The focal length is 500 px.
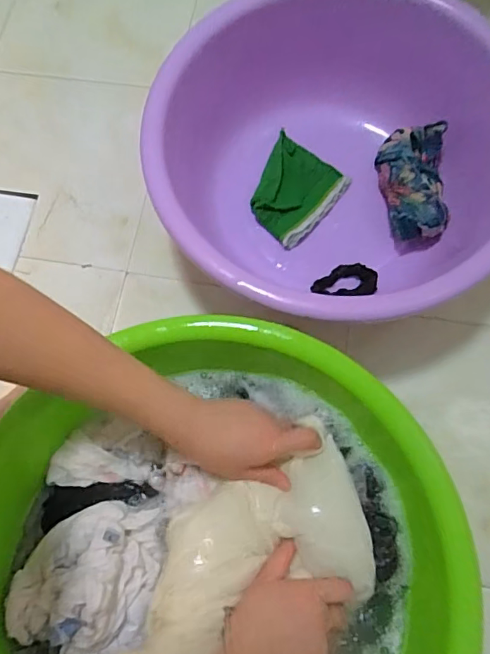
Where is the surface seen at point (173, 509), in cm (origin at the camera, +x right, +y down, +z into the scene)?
(-7.1, 18.2, 50.1)

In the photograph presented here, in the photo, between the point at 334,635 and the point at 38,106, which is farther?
the point at 38,106

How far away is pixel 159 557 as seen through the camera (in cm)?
48.7

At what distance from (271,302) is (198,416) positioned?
0.133m

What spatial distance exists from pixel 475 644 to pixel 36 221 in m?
0.692

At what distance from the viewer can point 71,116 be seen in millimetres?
760

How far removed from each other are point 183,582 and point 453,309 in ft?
1.446

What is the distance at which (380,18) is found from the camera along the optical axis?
1.983 feet

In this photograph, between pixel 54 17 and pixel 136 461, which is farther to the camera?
pixel 54 17

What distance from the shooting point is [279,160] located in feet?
2.265

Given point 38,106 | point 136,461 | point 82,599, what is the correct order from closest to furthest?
1. point 82,599
2. point 136,461
3. point 38,106

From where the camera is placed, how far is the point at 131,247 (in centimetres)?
66.9

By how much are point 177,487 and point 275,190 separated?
15.67 inches

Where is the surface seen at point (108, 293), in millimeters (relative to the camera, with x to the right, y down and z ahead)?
(-182, -45, 669)

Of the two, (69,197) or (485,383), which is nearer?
(485,383)

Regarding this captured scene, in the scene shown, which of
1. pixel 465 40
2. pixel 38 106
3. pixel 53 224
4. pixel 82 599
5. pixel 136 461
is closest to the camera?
pixel 82 599

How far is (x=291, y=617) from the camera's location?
440mm

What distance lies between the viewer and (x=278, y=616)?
44.0 cm

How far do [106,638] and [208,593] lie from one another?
4.02 inches

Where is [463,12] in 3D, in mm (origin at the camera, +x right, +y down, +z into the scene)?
(256, -367, 587)

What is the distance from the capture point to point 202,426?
435 millimetres

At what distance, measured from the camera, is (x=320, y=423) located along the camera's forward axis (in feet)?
1.678

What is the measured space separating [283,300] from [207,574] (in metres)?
0.259
